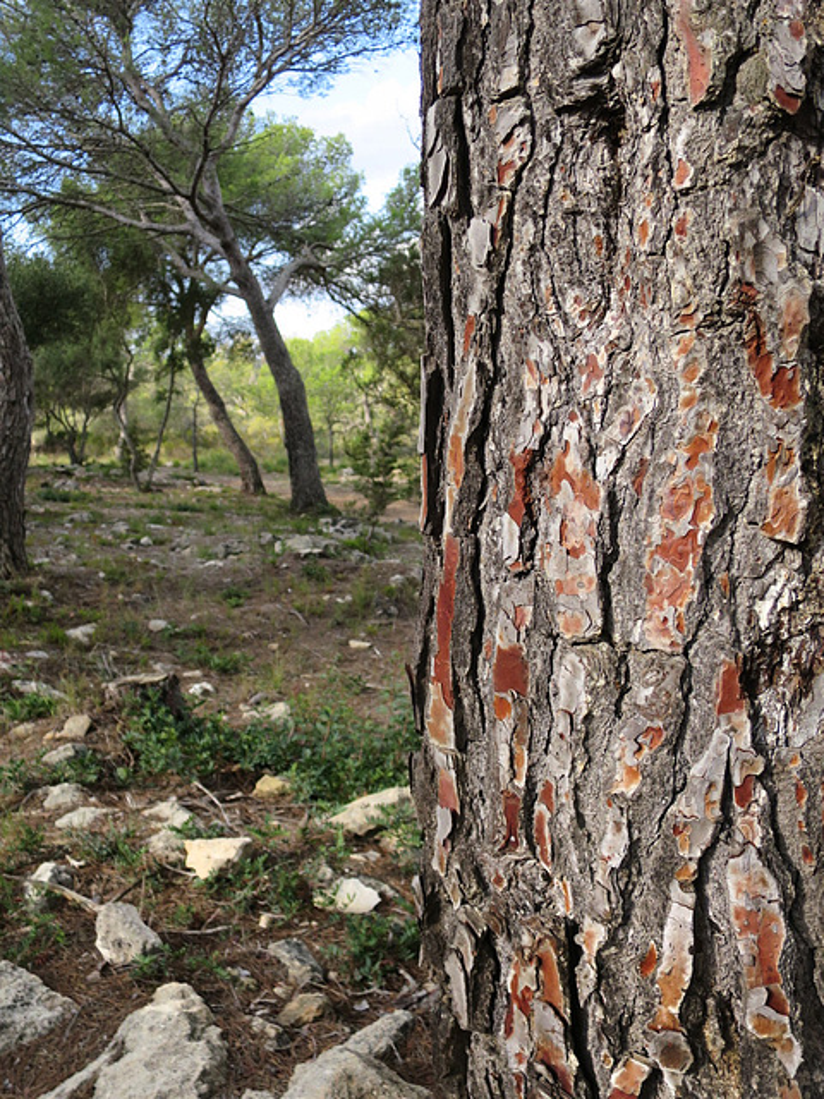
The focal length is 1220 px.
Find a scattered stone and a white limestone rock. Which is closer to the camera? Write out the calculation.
Scattered stone: pixel (371, 811), depth ≈ 377.3 cm
White limestone rock: pixel (124, 935), depth ≈ 311.4 cm
Depths: 311.4 < 377.3
Answer: white limestone rock
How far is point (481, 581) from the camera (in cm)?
232.3
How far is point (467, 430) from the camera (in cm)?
230.9
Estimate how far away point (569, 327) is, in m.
2.204
